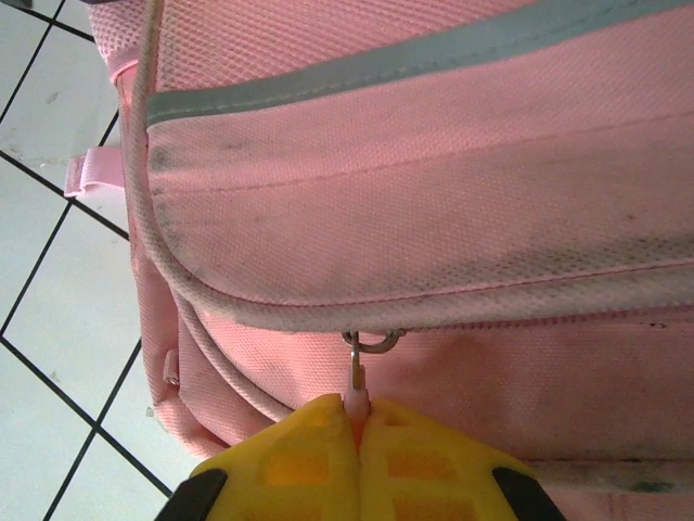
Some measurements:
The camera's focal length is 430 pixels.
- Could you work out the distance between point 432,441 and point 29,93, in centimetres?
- About 36.2 cm.
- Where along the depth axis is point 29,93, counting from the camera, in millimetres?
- Close to 299 mm.
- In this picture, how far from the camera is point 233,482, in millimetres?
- I'd estimate 61 mm.
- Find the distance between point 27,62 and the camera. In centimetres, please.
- I'd say 30.5 cm.
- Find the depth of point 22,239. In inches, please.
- That's 11.0 in.
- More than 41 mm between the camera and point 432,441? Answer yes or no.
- yes
